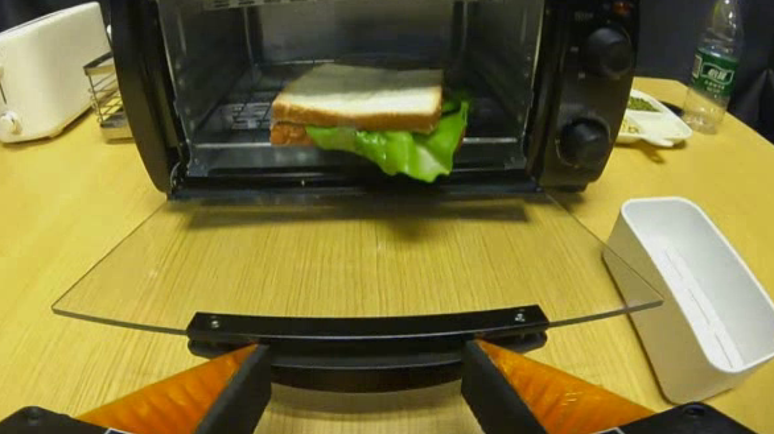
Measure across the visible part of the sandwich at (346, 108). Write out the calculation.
Real span ≈ 12.3 cm
Edge pixels: (278, 96), (462, 131)
Span in the image = √((462 − 278)² + (131 − 96)²) = 187 px
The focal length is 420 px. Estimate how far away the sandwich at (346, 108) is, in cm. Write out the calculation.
Depth = focal length × real span ÷ span in the image = 420 × 12.3 ÷ 187 = 27.6 cm
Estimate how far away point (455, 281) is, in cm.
25.0
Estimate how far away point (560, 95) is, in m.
0.246
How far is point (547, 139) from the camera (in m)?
0.268
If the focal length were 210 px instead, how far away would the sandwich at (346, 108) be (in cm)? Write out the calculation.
Depth = focal length × real span ÷ span in the image = 210 × 12.3 ÷ 187 = 13.8 cm
